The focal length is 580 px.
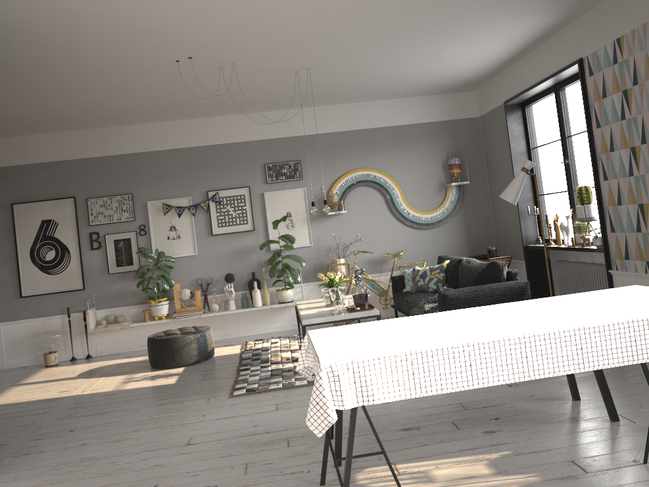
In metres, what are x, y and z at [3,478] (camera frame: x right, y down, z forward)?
(-2.01, 1.46, 3.74)

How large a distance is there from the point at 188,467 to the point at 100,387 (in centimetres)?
275

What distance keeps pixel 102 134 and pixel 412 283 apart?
4.55 metres

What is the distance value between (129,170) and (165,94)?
5.78 feet

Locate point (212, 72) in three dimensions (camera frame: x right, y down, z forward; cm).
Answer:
(-112, -172, 575)

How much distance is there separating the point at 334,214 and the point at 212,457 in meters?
4.78

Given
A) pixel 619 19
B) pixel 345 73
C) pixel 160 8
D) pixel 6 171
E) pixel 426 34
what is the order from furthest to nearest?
pixel 6 171, pixel 345 73, pixel 426 34, pixel 619 19, pixel 160 8

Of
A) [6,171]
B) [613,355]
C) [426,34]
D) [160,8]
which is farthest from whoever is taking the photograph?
[6,171]

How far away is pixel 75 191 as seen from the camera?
772cm

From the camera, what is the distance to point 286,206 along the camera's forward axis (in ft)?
26.1

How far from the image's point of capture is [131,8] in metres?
3.98

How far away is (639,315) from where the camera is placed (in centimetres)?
248

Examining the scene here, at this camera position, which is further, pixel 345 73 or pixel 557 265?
pixel 557 265

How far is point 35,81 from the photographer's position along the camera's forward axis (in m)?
5.39

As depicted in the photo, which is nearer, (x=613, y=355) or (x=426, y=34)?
(x=613, y=355)

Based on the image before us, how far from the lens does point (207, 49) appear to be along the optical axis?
5.03 metres

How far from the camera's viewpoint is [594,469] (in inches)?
113

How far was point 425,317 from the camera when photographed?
3065 millimetres

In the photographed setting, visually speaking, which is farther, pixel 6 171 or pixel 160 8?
pixel 6 171

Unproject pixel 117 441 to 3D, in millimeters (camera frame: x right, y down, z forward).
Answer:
(-1449, 1383, 4169)

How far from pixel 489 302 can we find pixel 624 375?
1.39 m

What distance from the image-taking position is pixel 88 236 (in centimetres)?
775

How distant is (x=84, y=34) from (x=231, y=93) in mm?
2460
